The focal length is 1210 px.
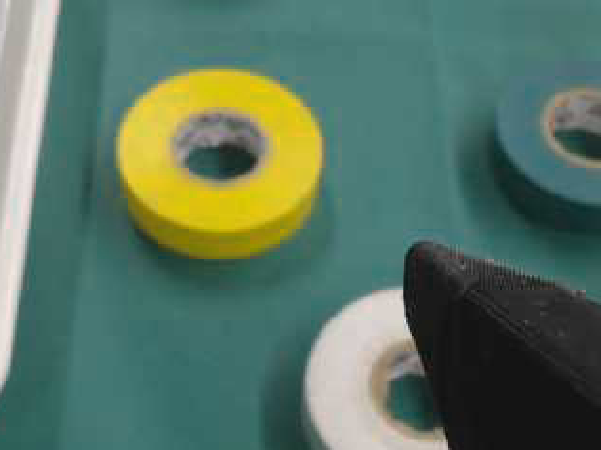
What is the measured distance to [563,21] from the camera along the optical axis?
1.714ft

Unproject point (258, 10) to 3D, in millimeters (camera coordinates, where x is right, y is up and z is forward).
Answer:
(-18, 91, 513)

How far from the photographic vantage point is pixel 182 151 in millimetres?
456

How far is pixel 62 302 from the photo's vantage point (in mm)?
422

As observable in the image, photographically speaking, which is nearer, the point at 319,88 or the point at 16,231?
the point at 16,231

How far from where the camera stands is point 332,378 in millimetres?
392

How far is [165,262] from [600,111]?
0.581ft

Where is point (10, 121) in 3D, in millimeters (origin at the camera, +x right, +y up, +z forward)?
(-104, 37, 428)

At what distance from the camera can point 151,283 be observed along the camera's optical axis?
1.412 ft

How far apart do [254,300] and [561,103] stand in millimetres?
142

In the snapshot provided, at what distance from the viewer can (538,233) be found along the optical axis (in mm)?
458

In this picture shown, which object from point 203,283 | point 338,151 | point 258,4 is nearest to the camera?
point 203,283

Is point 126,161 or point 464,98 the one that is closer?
point 126,161

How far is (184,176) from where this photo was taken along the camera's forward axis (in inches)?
17.12

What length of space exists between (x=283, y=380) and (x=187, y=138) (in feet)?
0.34

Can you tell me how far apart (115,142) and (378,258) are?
0.364 feet

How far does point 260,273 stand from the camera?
1.431ft
